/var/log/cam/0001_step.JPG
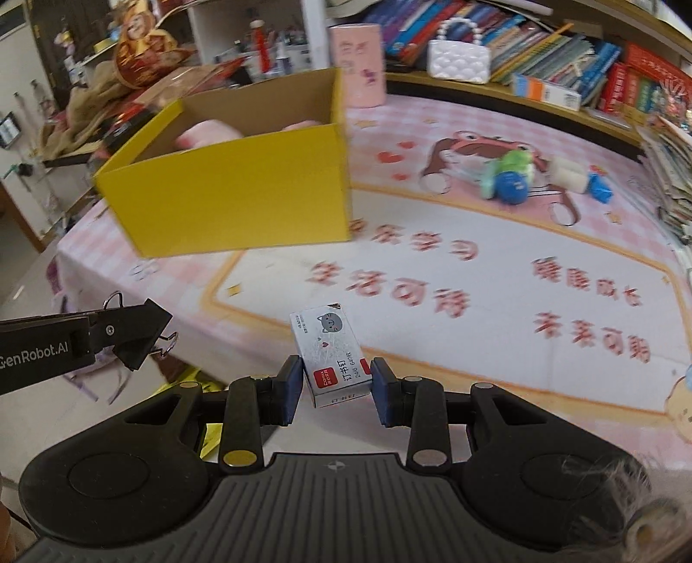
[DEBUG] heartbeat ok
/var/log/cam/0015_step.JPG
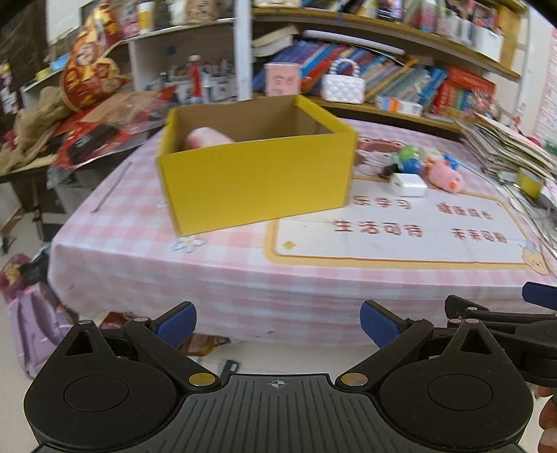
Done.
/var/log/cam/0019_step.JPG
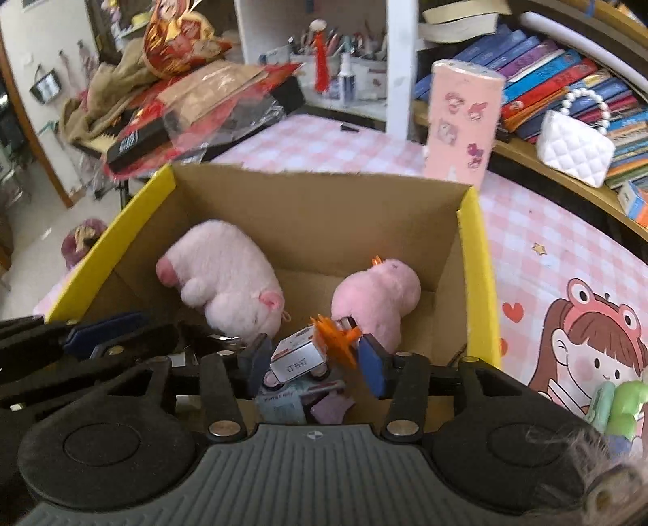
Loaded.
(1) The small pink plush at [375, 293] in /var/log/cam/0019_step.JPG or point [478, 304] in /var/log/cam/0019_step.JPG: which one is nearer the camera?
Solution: point [478, 304] in /var/log/cam/0019_step.JPG
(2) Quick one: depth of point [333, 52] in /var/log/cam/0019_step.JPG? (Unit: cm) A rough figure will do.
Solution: approximately 58 centimeters
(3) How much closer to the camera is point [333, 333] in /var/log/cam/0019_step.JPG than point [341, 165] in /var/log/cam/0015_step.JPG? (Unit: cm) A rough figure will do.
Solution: 13 centimeters
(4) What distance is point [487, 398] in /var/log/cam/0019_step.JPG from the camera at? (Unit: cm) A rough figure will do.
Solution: approximately 6 centimeters
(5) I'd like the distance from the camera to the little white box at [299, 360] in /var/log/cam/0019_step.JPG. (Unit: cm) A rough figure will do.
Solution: approximately 17 centimeters
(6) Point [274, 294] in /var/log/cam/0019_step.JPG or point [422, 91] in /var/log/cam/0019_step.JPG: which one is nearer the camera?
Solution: point [274, 294] in /var/log/cam/0019_step.JPG
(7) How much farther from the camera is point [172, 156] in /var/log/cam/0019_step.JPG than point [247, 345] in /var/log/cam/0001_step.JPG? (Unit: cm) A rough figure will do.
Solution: 18 centimeters
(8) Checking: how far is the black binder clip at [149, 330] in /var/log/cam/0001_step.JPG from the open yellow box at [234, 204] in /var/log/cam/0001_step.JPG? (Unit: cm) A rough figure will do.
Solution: approximately 14 centimeters
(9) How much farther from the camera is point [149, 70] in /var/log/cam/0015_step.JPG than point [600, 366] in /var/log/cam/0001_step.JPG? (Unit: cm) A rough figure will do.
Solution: 55 centimeters
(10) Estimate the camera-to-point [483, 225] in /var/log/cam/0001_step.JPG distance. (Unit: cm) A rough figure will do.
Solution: approximately 30 centimeters
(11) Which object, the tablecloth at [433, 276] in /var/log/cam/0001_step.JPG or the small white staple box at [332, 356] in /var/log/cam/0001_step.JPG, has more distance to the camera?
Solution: the tablecloth
